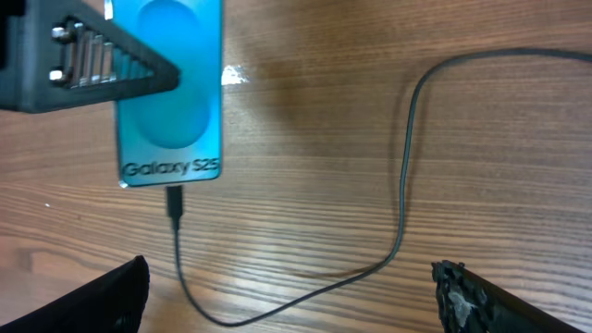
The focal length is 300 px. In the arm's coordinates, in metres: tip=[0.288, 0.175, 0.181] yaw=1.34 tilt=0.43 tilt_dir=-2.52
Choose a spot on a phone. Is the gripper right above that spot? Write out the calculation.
Phone: pixel (169, 121)
Where the gripper would land: (362, 174)
Gap right in the image ~ -0.114 m
Gap up in the image ~ 0.048 m
Image right, in the arm's axes = (cos(yaw), sin(yaw)) = (cos(1.34), sin(1.34)) = (0.229, 0.973)
Image up, in the arm's axes = (-sin(yaw), cos(yaw)) = (-0.973, 0.229)
Move = gap right * image right + gap up * image up = -0.114 * (0.229, 0.973) + 0.048 * (-0.973, 0.229) = (-0.073, -0.100) m
Goal = tip + move = (0.288, 0.175) + (-0.073, -0.100) = (0.215, 0.075) m
Distance to move = sqrt((-0.073)**2 + (-0.100)**2) = 0.124 m
Lined up (within 0.02 m)? 0.124 >= 0.02, so no
